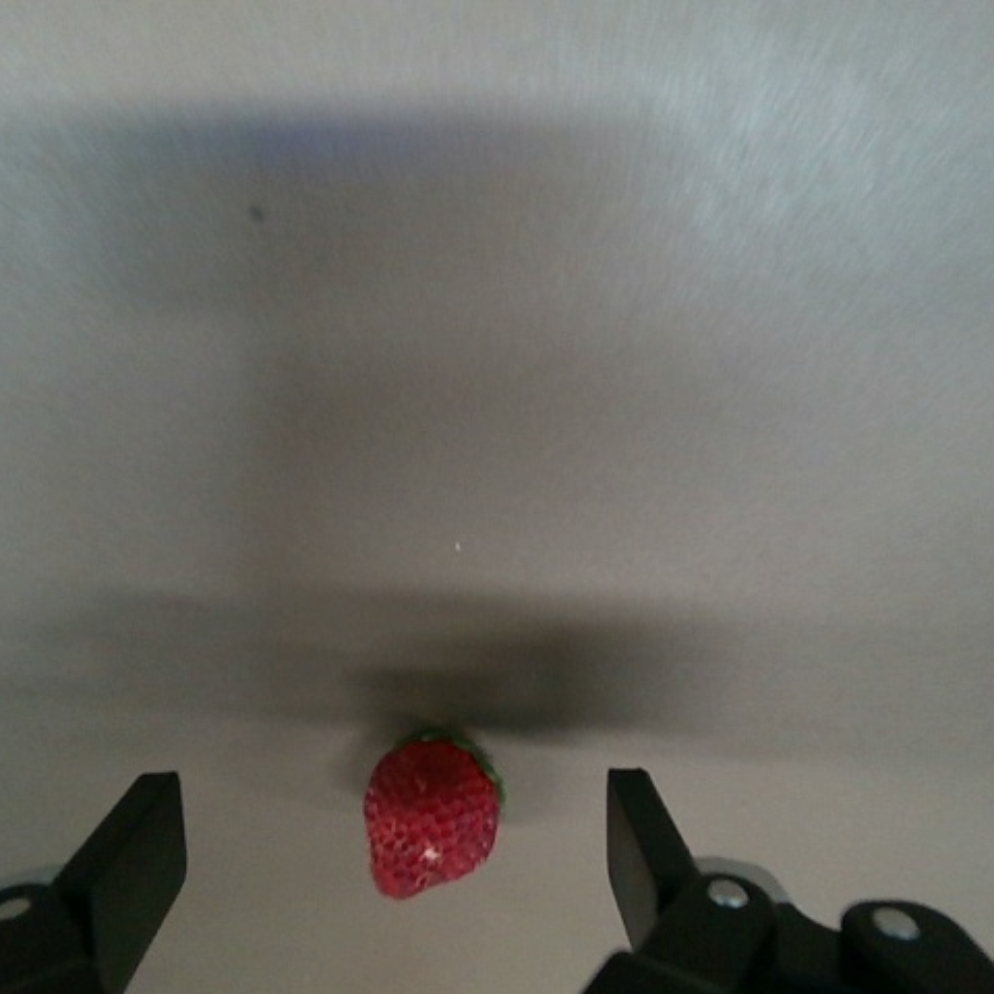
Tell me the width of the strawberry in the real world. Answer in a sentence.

The width across the strawberry works out to 3.3 cm.

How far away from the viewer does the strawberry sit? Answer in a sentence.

The depth at the strawberry is 18.0 cm.

